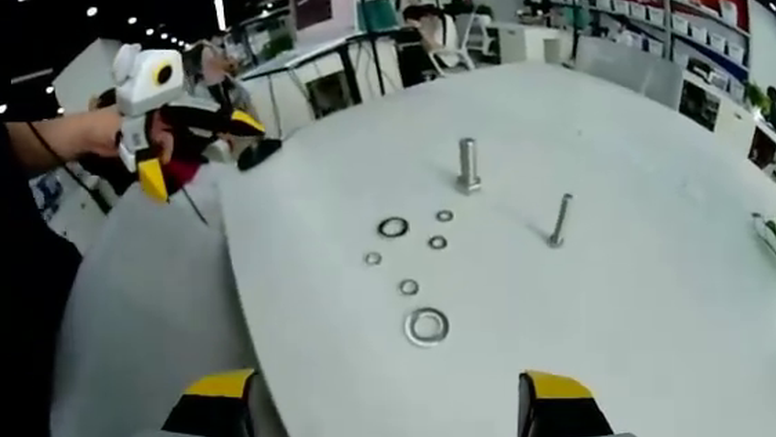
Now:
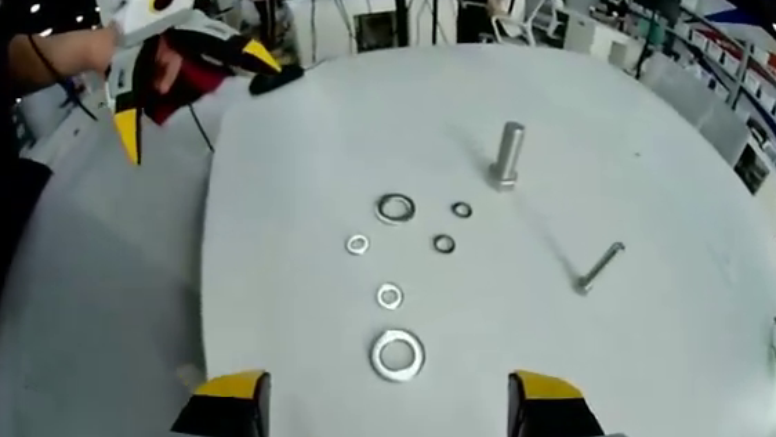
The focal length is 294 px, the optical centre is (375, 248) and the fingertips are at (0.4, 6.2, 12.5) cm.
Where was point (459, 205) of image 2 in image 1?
[441, 213]
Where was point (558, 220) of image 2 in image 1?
[522, 201]
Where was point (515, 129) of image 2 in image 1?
[468, 142]
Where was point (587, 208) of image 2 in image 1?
[544, 185]
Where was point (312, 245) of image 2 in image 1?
[335, 269]
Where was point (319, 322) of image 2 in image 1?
[358, 320]
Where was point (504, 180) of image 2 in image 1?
[471, 185]
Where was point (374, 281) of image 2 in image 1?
[392, 280]
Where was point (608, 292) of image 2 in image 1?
[578, 240]
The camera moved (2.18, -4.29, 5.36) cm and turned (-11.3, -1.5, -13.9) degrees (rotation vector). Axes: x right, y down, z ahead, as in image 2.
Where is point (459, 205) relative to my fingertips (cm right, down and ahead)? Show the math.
Match in image 1: (441, 213)
Lens distortion: small
Corrected for the turn = (441, 213) rotated by (11.3, 1.5, 13.9) degrees = (466, 171)
Disparity in y = 171 − 205 = -34 px
Pixels from centre = 171 − 248 = -77 px
Depth = (focal length × move down − pixels from centre × move ahead) ÷ disparity = (294 × (-4.29) − (-77) × 5.36) ÷ (-34) = (-1261.26 − (-412.72)) ÷ (-34) = -848.54 ÷ (-34) = 25.0 cm
Right of the camera ≈ 7.4 cm
Down from the camera ≈ -3.8 cm
From the fingertips = (right, down, depth) − fingertips = (7.4, -3.8, 25.0) − (0.4, 6.2, 12.5) = (7.0, -10.0, 12.5) cm
Would the fingertips close on that exact spot? no
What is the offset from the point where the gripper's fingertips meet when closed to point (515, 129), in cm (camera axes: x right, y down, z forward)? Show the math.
Match in image 1: (468, 142)
Lens distortion: too large to triangulate
Estimated depth ≈ 21.2 cm
Right of the camera ≈ 11.8 cm
Down from the camera ≈ -10.0 cm
From the fingertips = (right, down, depth) − fingertips = (11.8, -10.0, 21.2) − (0.4, 6.2, 12.5) = (11.4, -16.2, 8.7) cm
Would the fingertips close on that exact spot? no
